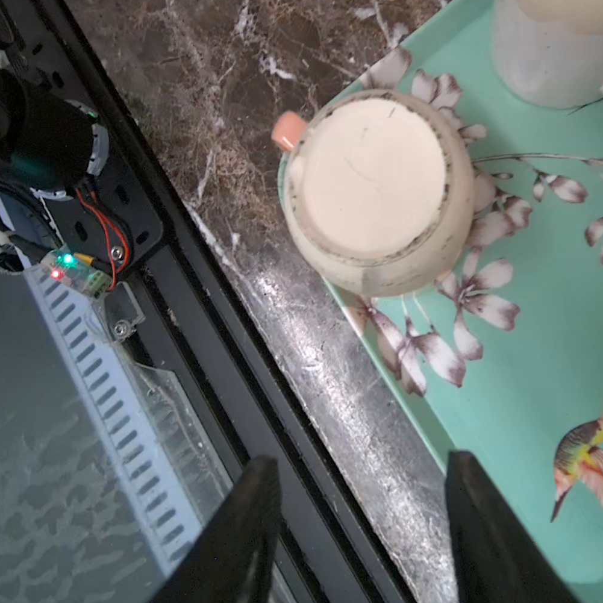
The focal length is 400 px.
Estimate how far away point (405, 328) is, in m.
0.248
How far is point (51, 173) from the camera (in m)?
0.268
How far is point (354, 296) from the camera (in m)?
0.251
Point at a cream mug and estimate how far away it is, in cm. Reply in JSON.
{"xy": [378, 176], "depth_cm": 16.8}
